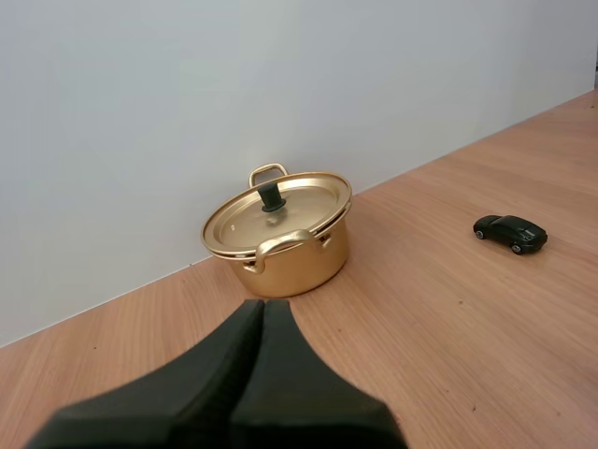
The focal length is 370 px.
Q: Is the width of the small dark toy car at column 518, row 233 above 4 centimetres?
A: no
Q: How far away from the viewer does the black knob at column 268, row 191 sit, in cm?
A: 37.8 centimetres
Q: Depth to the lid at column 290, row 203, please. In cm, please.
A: 39.1 centimetres
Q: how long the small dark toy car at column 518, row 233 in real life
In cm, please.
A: 6.3 centimetres
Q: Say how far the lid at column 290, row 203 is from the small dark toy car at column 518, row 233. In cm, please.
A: 22.1 centimetres
